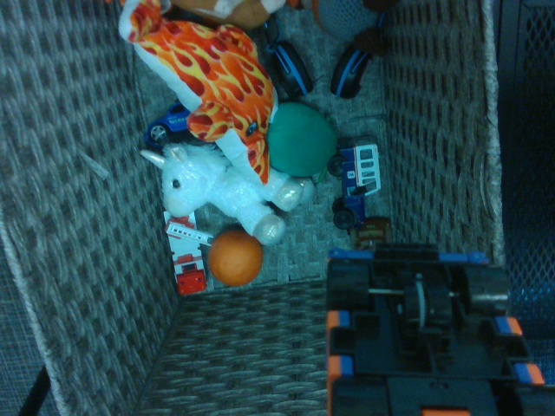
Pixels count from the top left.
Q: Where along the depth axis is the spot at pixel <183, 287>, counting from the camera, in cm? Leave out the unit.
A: 74.2
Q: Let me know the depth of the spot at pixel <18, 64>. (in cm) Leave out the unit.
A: 43.7
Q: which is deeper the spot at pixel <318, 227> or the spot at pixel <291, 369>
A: spot at pixel <318, 227>
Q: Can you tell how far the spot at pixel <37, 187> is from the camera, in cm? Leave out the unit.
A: 44.7
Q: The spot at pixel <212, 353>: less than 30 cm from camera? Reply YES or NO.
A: NO
